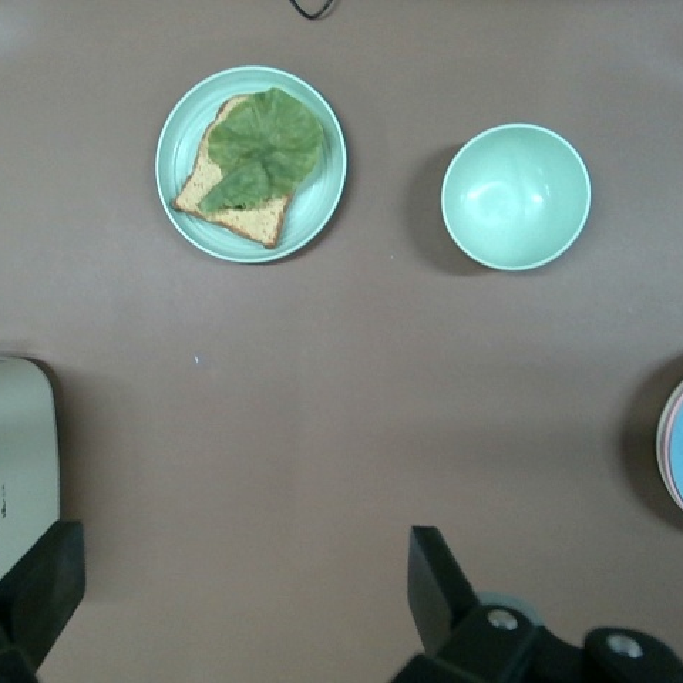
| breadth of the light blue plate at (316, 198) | 19.9 centimetres |
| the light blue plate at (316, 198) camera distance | 57.4 centimetres |
